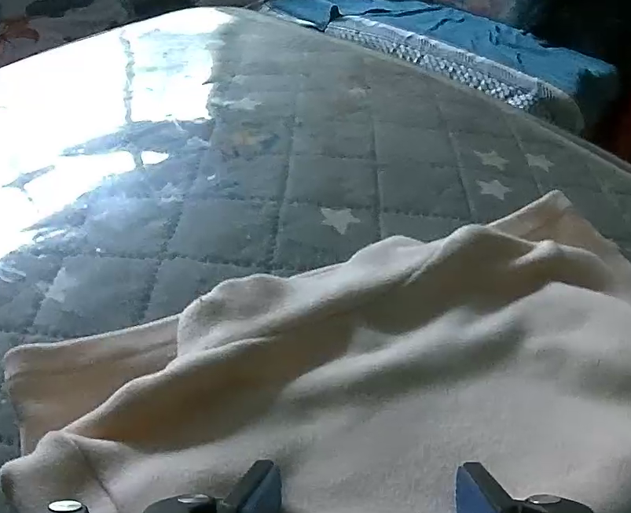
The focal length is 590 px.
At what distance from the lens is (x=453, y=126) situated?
1.345 feet

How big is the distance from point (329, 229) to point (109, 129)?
0.20 meters

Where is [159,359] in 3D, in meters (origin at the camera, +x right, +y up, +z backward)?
(-0.060, -0.038, -0.217)

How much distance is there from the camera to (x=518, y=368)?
0.20 meters

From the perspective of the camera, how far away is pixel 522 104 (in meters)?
1.37

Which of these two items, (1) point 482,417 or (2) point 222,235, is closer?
(1) point 482,417

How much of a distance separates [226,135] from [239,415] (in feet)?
0.79

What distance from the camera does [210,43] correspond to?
21.49 inches

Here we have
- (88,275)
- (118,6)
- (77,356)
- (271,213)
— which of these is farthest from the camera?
(118,6)

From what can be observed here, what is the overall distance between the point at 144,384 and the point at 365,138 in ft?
0.83

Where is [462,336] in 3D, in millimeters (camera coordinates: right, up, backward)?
(55, -29, -212)

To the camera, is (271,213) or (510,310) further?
(271,213)

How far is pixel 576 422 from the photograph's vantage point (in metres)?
0.17

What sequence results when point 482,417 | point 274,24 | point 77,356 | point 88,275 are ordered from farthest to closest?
point 274,24
point 88,275
point 77,356
point 482,417

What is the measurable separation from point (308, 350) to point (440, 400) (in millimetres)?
50

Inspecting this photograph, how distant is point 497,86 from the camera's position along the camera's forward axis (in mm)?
1433

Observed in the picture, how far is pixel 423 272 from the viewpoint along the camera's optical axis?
233mm

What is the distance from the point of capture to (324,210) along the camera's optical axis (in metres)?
0.31

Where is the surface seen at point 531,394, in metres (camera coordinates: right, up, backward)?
(0.075, -0.047, -0.189)

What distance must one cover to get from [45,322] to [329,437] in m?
0.14

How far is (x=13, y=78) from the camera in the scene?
0.49m

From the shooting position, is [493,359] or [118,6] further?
[118,6]

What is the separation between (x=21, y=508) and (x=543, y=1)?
1.96 m
